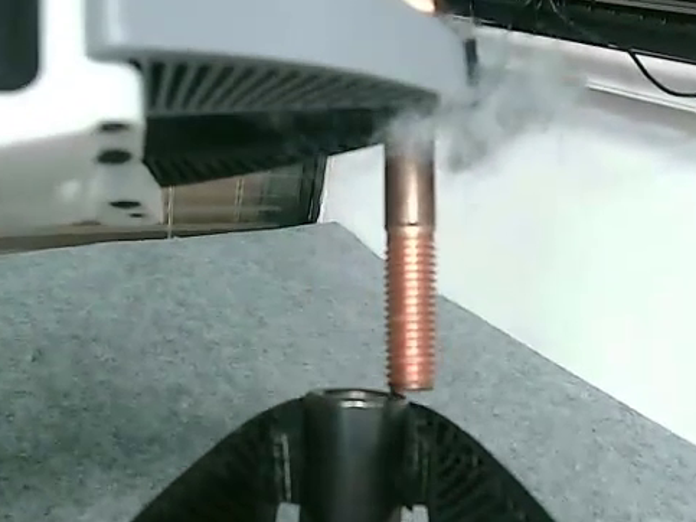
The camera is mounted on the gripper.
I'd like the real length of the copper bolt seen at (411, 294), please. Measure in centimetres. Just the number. 5
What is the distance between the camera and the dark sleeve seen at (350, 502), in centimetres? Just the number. 11
